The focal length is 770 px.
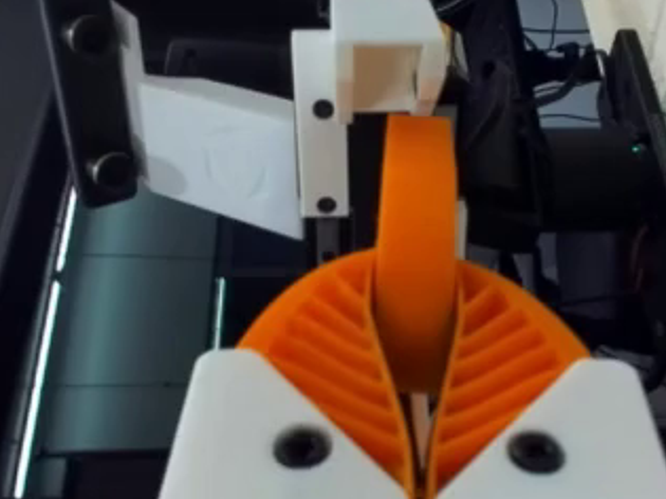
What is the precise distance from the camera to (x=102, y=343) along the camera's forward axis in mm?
3189

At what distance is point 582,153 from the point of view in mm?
424

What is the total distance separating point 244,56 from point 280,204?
0.250 ft

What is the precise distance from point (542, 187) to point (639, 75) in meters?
0.106

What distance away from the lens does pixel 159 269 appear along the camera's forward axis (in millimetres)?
3346

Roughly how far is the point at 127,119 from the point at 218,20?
3142 mm

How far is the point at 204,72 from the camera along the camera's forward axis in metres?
0.355

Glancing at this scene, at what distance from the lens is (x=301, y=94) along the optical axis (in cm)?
27.6

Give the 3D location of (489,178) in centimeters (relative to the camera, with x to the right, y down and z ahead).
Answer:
(7.9, -3.6, 38.6)

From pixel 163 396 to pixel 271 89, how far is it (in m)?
2.879

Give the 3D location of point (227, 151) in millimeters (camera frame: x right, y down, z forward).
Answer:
(-44, -42, 331)

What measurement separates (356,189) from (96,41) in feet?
0.428

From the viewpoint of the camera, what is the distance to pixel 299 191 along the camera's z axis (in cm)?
29.9

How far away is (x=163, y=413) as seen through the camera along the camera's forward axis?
305.4 centimetres

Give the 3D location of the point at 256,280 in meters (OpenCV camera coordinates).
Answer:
(-0.324, 0.132, 3.395)

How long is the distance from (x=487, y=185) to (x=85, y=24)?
0.652ft

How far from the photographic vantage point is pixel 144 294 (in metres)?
3.292

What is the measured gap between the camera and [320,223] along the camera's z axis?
0.310 metres
